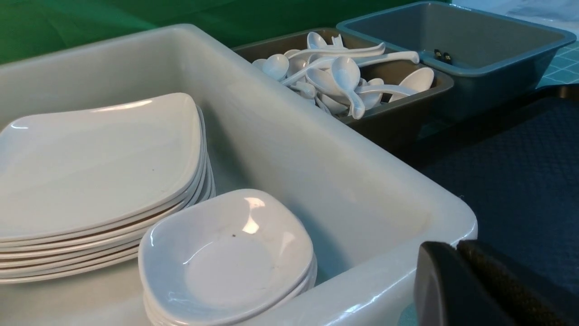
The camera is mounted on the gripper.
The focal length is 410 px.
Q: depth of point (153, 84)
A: Close to 58.4 cm.
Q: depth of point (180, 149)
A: Close to 45.2 cm.
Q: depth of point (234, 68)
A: Close to 44.3 cm.
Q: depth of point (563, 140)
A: Close to 52.8 cm.
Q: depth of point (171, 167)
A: Close to 42.7 cm.
